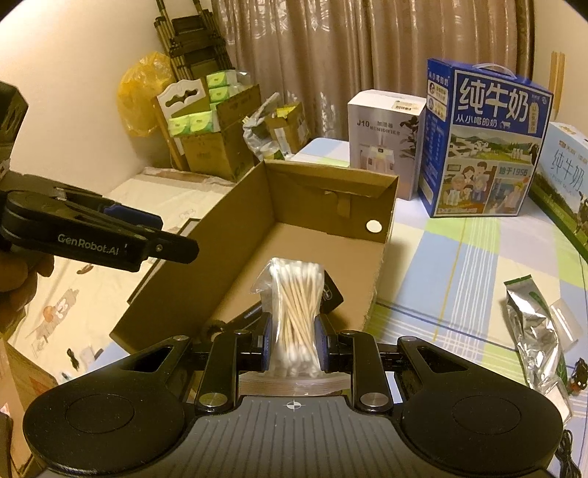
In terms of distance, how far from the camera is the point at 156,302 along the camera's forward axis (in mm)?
271

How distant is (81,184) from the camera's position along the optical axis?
3.878 ft

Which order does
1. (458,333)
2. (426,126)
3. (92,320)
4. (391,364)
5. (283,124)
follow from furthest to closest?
1. (283,124)
2. (92,320)
3. (426,126)
4. (458,333)
5. (391,364)

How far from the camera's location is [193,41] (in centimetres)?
131.0

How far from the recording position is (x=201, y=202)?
1.101 meters

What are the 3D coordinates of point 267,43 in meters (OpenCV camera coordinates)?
(-0.161, -1.307, 1.345)

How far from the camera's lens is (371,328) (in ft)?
1.107

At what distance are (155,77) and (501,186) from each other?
1559 mm

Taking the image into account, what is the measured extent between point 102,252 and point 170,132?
1.241 meters

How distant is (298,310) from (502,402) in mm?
108

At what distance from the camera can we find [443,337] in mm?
309

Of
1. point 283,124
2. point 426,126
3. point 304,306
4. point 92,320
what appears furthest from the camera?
point 283,124

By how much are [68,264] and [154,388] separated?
135.7 centimetres

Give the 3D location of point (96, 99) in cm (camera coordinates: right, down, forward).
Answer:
(-108.5, -85.4, 104.6)

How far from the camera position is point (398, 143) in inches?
17.17

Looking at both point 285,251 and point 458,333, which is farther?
point 285,251

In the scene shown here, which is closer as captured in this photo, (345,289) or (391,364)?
(391,364)

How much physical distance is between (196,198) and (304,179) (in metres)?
0.855

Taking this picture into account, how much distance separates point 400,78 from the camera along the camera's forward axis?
1.164m

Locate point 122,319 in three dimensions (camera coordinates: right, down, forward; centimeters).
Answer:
(-16.8, 6.4, 22.7)

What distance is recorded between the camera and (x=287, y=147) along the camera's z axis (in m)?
1.121

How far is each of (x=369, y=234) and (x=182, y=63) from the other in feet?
5.421

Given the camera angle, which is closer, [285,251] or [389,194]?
[389,194]
